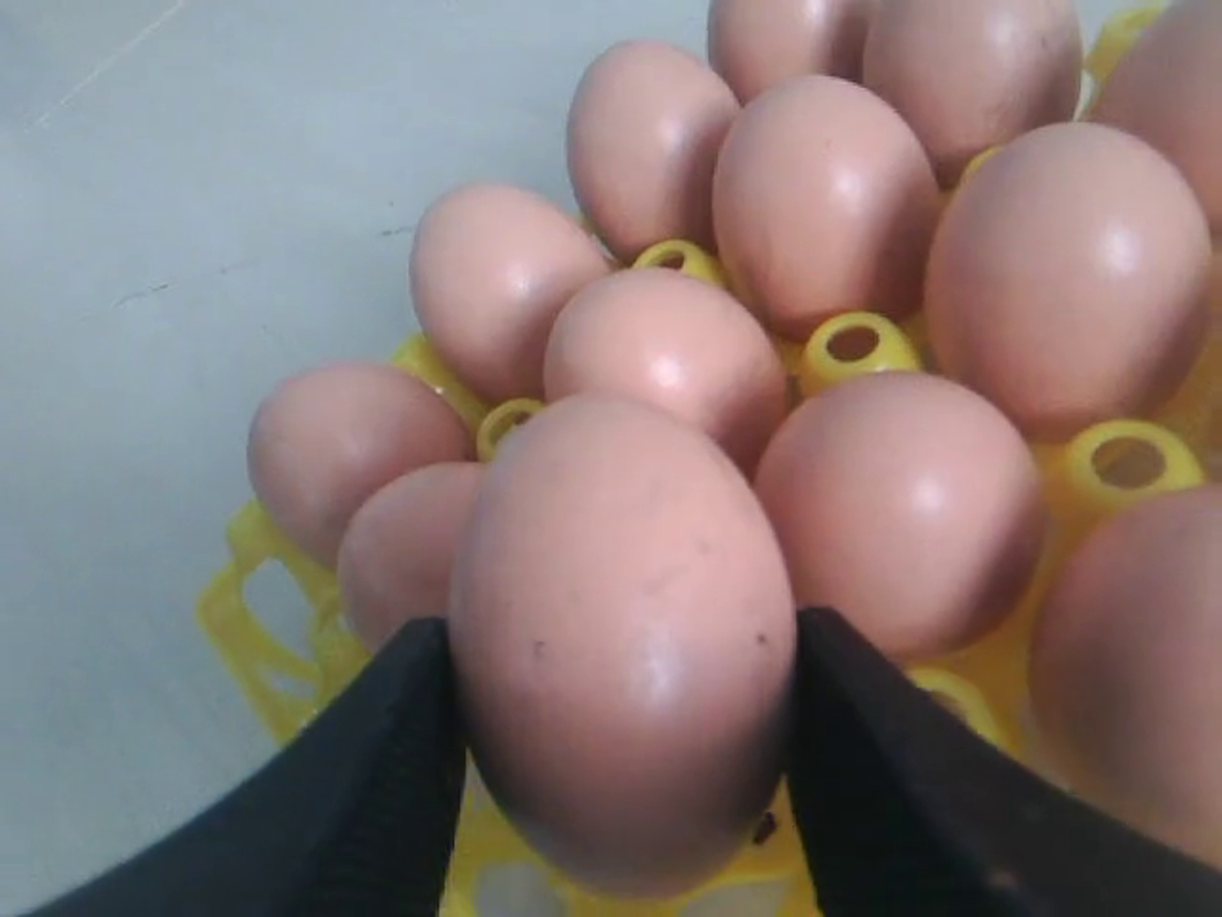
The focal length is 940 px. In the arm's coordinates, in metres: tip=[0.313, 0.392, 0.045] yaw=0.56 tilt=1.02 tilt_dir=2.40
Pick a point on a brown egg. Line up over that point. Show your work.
Brown egg: pixel (623, 640)
Where the gripper would land: (620, 685)
Error right in the image ~ 0.011 m
Error up in the image ~ -0.006 m, ignoring height (the point only appears above the landing spot because of the viewpoint)
Image right, in the arm's axes = (cos(yaw), sin(yaw)) = (cos(0.56), sin(0.56)) = (0.847, 0.531)
Image up, in the arm's axes = (-sin(yaw), cos(yaw)) = (-0.531, 0.847)
Move = error right * image right + error up * image up = 0.011 * (0.847, 0.531) + (-0.006) * (-0.531, 0.847) = (0.013, 0.001) m
Target = tip + move = (0.313, 0.392) + (0.013, 0.001) = (0.326, 0.393) m
Distance to move = sqrt(0.013**2 + 0.001**2) = 0.013 m
Lined up to begin with (within 0.02 m)? 0.013 < 0.02, so yes
